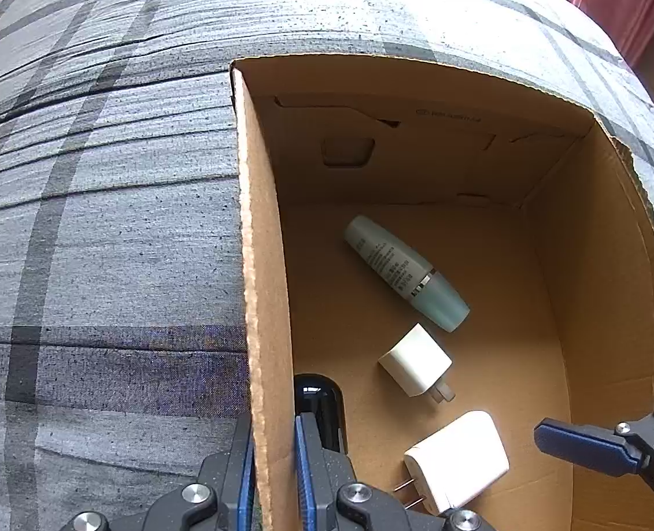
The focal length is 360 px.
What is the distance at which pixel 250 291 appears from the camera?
0.093 meters

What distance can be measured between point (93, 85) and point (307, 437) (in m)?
0.374

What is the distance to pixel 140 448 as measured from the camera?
159 millimetres

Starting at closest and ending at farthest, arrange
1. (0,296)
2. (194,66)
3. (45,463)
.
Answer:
(45,463) < (0,296) < (194,66)

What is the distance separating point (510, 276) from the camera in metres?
0.232

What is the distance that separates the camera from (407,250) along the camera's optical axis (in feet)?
0.667

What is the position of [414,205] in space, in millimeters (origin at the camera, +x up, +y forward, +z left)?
(43, 241, -61)

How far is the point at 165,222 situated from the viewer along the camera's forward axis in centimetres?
21.8

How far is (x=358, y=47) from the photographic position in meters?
0.312

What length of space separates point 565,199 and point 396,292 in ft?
0.483

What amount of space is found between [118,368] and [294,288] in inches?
4.52

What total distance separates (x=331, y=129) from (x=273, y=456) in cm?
15.5

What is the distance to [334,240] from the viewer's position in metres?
0.222

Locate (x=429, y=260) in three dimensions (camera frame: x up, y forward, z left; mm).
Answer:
(5, 226, -67)

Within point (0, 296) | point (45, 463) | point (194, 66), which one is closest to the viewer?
point (45, 463)

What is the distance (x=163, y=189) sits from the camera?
0.229 metres

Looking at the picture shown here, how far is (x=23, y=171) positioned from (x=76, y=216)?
0.099 m

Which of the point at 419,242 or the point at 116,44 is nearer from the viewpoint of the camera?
the point at 419,242

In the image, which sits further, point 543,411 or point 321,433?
point 543,411

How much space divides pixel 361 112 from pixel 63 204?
22.0 cm

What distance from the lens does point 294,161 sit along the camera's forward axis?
0.195 m

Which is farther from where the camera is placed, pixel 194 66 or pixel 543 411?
pixel 194 66

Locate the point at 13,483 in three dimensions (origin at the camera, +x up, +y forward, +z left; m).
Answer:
(-0.133, 0.129, 0.201)
